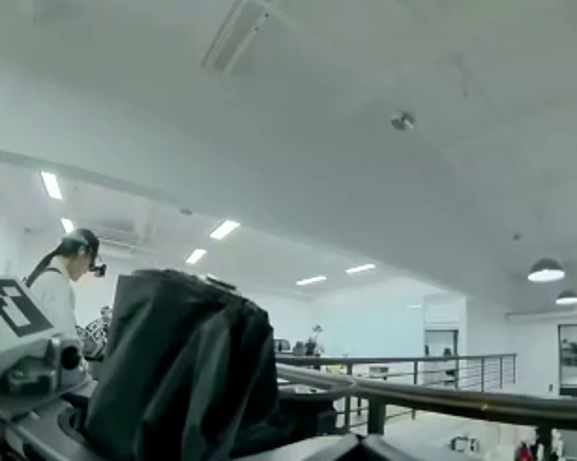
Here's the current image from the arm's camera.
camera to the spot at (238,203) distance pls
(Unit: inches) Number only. 97.4
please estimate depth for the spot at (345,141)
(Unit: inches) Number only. 123.3
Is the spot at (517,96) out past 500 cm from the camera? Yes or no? no
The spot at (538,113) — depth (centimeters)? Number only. 228.9
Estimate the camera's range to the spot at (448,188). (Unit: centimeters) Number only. 369.0
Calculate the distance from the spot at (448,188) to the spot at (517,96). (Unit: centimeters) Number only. 166.0
